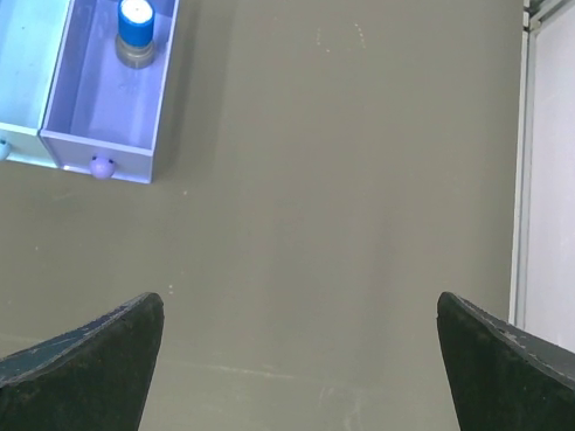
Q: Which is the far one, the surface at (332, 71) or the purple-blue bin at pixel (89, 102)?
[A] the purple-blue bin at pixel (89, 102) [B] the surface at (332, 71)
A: [B]
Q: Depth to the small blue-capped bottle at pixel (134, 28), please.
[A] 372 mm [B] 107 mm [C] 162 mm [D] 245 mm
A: [A]
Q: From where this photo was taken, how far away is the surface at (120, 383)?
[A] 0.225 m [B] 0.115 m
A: [B]
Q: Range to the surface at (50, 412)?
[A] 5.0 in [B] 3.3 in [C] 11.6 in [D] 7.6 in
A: [B]
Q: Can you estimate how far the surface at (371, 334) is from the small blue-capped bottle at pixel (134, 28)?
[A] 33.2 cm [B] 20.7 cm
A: [A]
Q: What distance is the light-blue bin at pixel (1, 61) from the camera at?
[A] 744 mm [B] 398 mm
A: [B]
